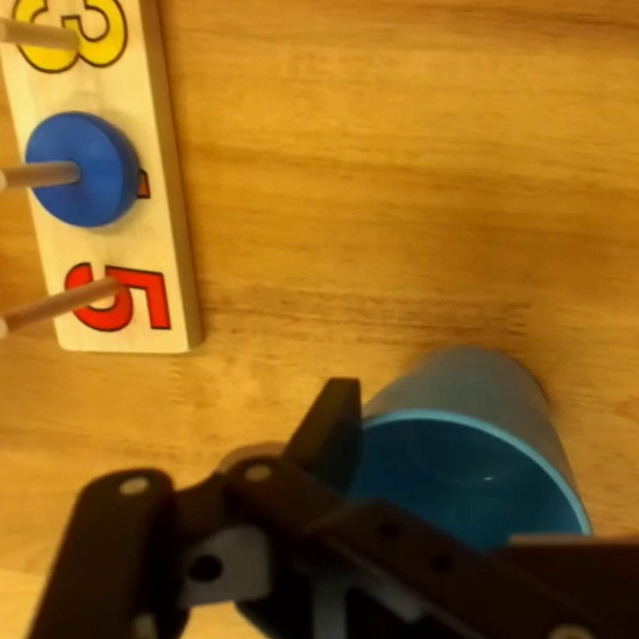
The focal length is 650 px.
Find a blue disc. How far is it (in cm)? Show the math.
Pixel: (76, 138)
Edges: (69, 111), (98, 226)
Apparent span = √((98 - 69)² + (226 - 111)²) = 119 px
Real span ≈ 3.7 cm
Distance = focal length × real span / apparent span = 650 × 3.7 / 119 = 20.2 cm
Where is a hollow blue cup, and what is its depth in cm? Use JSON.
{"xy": [462, 460], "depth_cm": 23.4}
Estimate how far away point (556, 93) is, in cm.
20.3
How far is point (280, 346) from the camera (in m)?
0.246
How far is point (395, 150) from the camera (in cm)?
21.7
